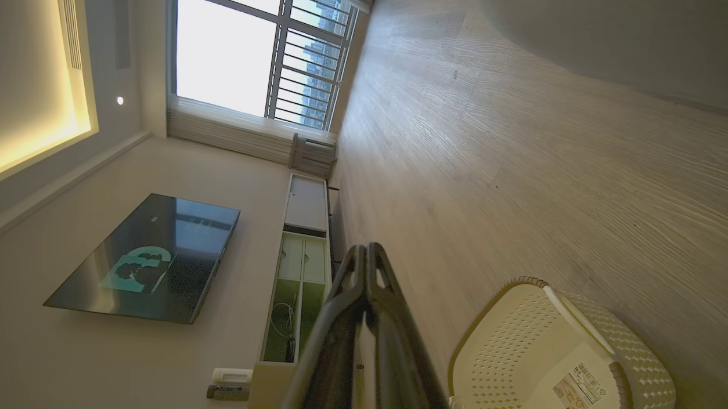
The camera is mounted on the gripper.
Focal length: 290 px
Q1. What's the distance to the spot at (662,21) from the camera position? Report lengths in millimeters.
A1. approx. 167 millimeters

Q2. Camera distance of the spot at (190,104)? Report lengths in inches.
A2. approx. 156.0 inches

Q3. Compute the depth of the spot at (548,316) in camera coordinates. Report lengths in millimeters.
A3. approx. 443 millimeters

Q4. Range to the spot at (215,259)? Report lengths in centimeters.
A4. approx. 203.4 centimeters

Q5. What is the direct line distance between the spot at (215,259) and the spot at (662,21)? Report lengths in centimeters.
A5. approx. 230.2 centimeters

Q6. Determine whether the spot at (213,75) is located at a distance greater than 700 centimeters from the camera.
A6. no

